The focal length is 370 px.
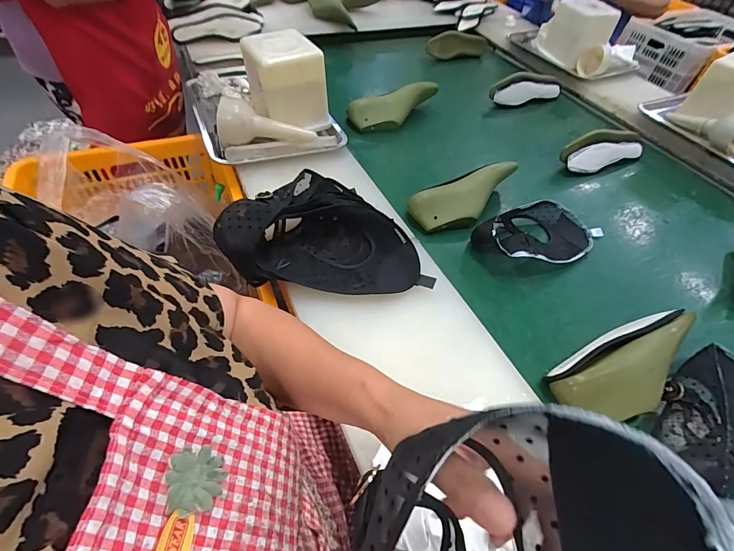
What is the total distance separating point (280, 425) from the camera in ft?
0.950

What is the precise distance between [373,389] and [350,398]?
0.023 metres

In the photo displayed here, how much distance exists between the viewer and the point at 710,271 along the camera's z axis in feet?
2.450

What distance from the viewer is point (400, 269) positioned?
58.7 centimetres

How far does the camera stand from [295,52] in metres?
0.736

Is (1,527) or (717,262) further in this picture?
(717,262)

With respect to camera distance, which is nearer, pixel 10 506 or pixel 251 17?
pixel 10 506

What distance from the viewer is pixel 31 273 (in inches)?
7.19

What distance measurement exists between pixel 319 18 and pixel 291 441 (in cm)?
164.3

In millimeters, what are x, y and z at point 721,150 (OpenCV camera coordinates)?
(912, -321, 938)

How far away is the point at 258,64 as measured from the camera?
0.755 m

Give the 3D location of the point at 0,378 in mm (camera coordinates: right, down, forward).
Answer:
(-163, 46, 162)

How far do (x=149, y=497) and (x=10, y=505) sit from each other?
6.6cm

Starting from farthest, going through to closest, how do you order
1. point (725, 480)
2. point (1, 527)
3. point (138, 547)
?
point (725, 480)
point (138, 547)
point (1, 527)

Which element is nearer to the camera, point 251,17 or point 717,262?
point 717,262

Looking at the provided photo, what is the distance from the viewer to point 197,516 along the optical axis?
21.1 centimetres

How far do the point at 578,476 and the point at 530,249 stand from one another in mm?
522

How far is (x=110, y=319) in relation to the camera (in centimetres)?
21.5

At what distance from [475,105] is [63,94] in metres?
1.084

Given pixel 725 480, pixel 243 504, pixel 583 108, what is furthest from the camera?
pixel 583 108

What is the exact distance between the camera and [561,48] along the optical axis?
4.139ft

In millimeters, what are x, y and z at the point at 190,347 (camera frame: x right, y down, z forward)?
(-124, 51, 257)

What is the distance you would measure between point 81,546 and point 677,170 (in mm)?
1324
